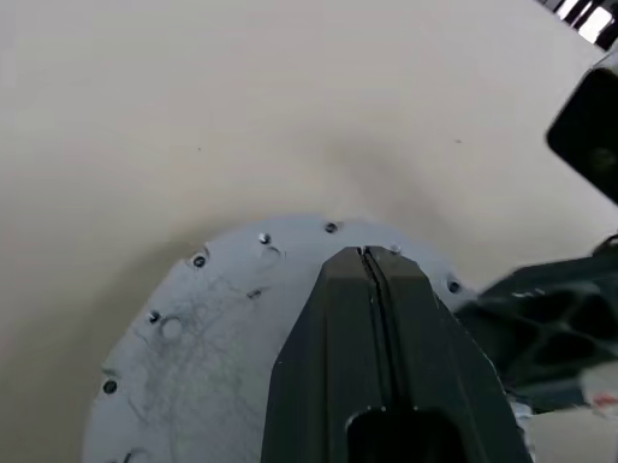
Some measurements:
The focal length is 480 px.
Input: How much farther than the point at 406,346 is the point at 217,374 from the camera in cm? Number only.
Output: 3.3
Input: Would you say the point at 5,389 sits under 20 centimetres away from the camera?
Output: Yes.
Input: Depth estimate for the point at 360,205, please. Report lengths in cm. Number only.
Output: 19.0
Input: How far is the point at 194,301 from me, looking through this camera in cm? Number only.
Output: 10.3
